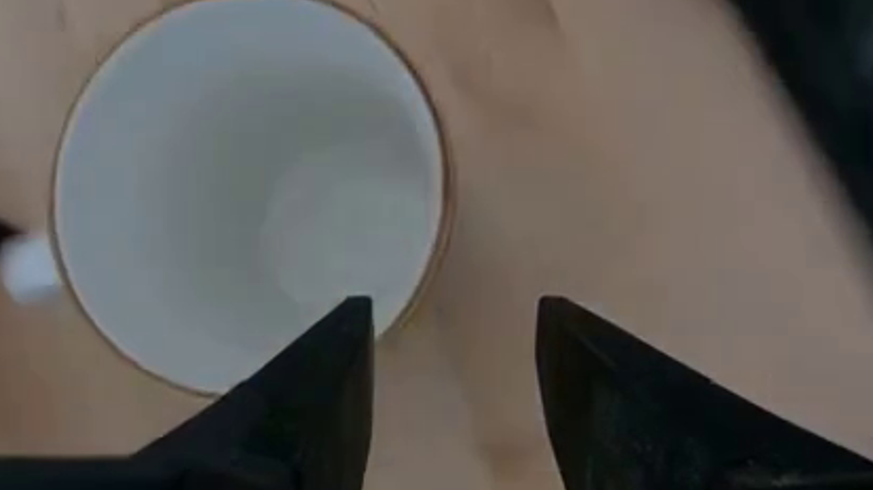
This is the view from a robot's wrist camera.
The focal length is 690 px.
Which way is the handle from the fingertips, left or right, and how far? Reply in plain English.
Looks like 0.110 metres to the left.
Is the handle still farther away than 0.03 metres along the line the tool tip is pointing?
Yes.
